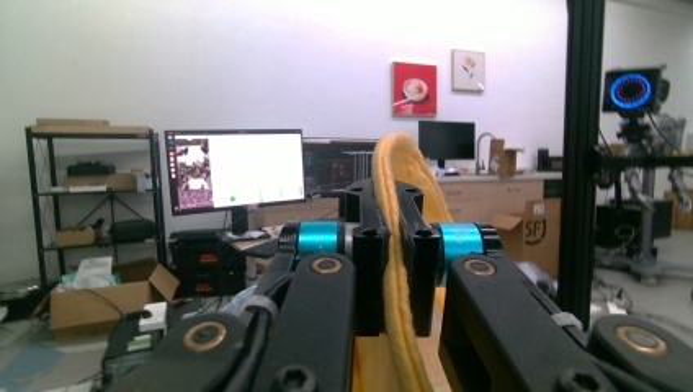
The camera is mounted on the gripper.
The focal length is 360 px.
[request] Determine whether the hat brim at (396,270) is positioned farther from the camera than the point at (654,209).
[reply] Nope
